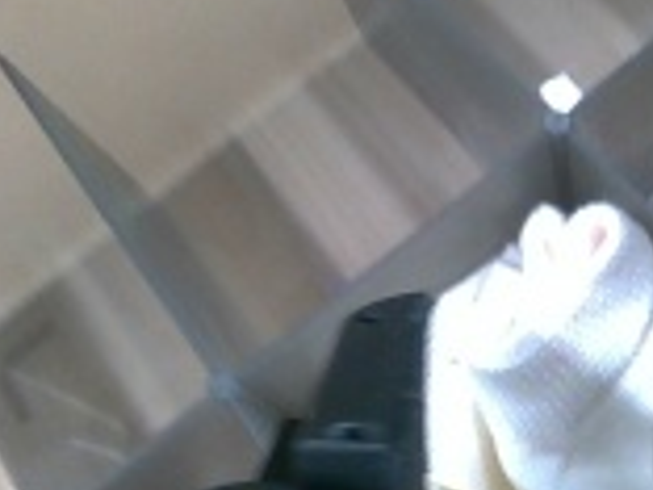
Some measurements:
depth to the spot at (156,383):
184 millimeters
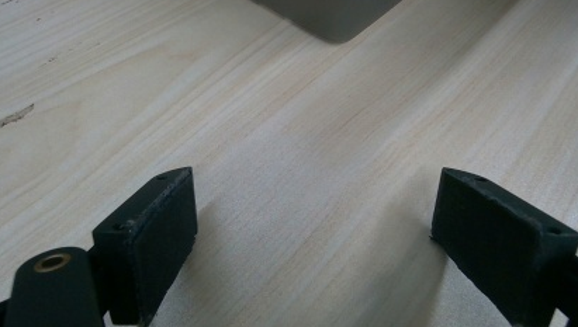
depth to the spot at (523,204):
62 millimeters
